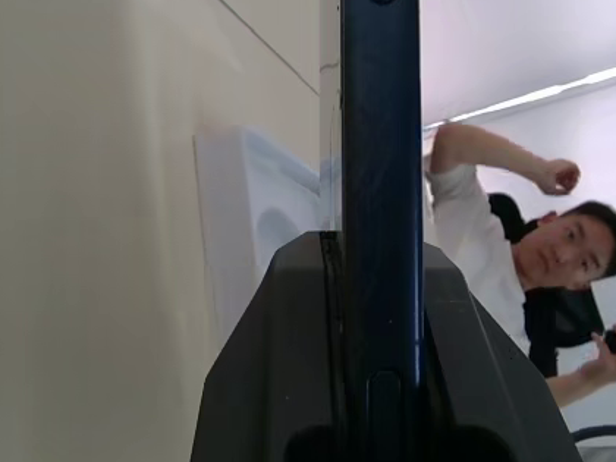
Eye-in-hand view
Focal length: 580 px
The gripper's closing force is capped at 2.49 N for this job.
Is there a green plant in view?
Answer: No, there is no green plant in view.
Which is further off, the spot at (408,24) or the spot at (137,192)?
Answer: spot at (137,192)
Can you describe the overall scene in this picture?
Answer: The view is turned sideways, with a pale beige surface on the left and a shallow white box-like object resting on it. Dark gripper parts and a glossy dark bar fill the middle. On the right, a person in a white T-shirt sits in front of a black chair with one arm raised.
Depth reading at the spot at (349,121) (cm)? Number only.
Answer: 6.3
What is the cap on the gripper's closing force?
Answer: The closing force is capped at 2.49 N.
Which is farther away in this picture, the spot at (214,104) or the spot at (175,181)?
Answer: spot at (214,104)
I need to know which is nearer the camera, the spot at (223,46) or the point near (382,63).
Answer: point near (382,63)
